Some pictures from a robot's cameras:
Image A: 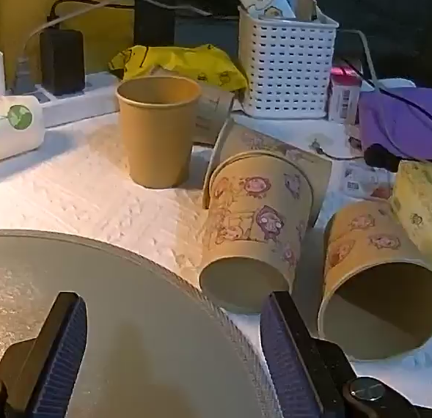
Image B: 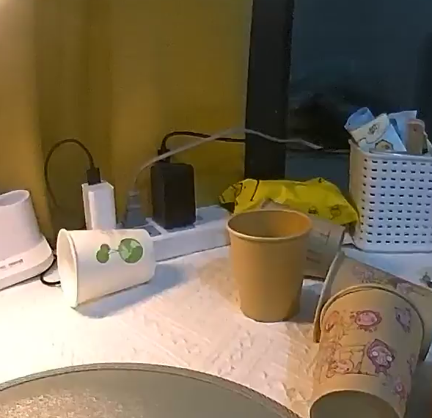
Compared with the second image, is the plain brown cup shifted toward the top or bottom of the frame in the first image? top
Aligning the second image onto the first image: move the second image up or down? up
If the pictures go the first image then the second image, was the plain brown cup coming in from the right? no
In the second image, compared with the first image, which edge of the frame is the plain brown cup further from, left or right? left
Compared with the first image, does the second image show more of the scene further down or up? up
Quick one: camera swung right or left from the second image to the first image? right
